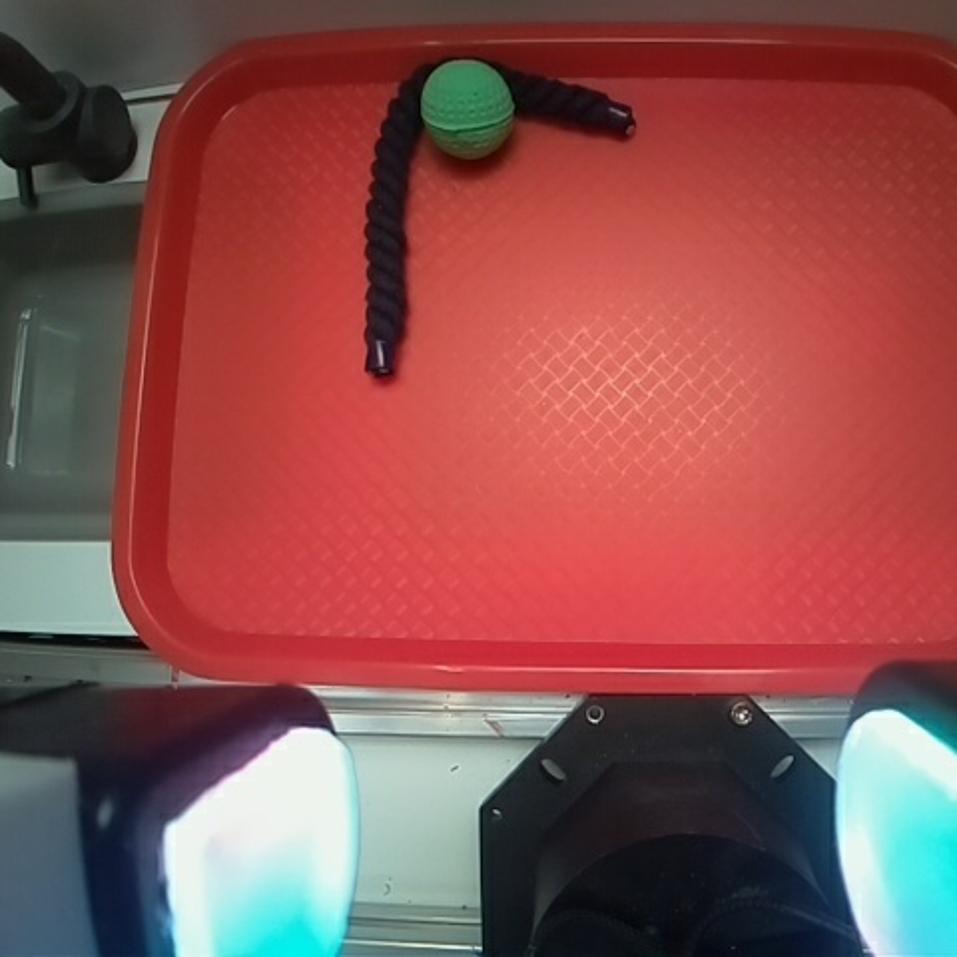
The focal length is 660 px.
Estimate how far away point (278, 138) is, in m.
0.321
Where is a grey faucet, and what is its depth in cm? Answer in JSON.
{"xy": [50, 120], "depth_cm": 29.3}
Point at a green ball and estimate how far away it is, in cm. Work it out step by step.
Position in the image: (467, 106)
Edge pixels: (468, 60), (468, 160)
Apparent span = 160 - 60 = 100 px
Actual span ≈ 4.7 cm
Distance = focal length × actual span / apparent span = 660 × 4.7 / 100 = 31.0 cm
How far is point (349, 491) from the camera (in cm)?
30.3
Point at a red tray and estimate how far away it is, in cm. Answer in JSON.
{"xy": [607, 646], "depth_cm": 29.1}
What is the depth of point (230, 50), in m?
0.315
